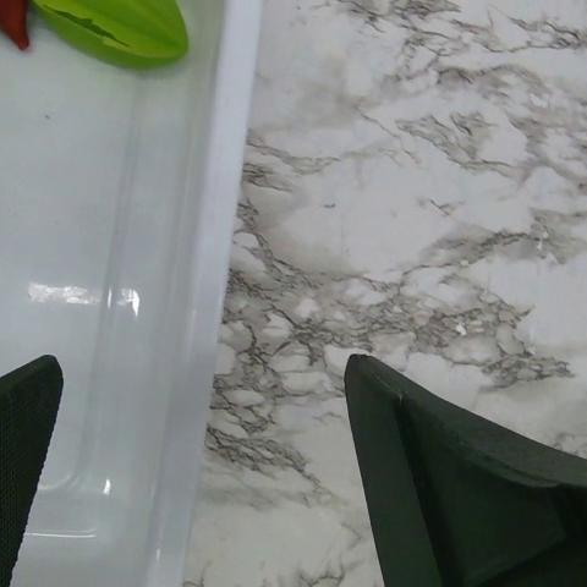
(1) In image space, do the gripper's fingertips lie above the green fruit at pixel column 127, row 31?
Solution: No
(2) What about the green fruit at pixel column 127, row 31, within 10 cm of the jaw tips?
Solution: No
